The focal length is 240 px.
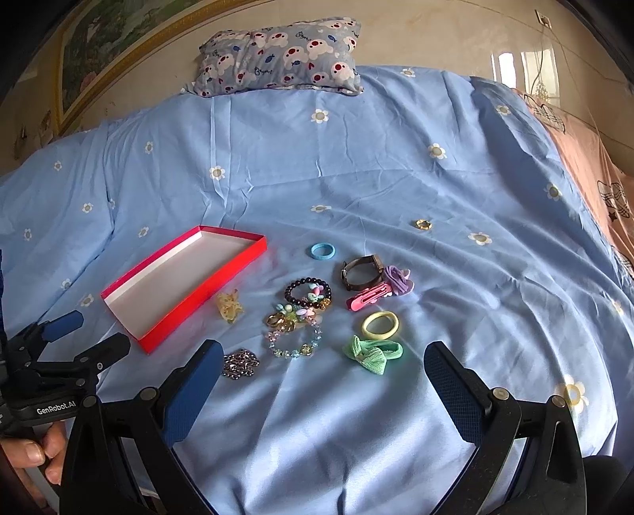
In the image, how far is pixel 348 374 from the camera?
0.201 meters

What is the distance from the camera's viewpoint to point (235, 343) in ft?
0.845

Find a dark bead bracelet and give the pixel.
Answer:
(308, 292)

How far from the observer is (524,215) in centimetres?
40.4

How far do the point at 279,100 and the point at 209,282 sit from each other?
0.562m

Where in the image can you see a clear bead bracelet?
[295,340]

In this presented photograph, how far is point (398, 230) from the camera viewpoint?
0.392 m

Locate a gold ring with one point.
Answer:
(422,224)

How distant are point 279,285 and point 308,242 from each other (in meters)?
0.108

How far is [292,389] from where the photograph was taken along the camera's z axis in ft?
0.638

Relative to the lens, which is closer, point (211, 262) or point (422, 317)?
point (422, 317)

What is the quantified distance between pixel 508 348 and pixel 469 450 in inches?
4.46

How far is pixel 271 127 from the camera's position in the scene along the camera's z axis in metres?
0.590

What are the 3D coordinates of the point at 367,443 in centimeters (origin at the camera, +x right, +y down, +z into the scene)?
(3.4, 12.6, 14.4)

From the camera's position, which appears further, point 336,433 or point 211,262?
point 211,262

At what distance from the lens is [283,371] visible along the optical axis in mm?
214

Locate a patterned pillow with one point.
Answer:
(283, 55)

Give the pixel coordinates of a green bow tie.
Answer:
[370,353]

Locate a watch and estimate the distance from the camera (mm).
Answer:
(363, 271), 339 mm

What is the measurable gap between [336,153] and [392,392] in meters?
0.573

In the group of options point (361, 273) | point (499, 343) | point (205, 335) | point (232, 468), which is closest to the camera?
point (232, 468)

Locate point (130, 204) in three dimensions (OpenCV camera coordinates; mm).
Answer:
(-702, -249, 666)

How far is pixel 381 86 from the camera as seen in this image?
528mm
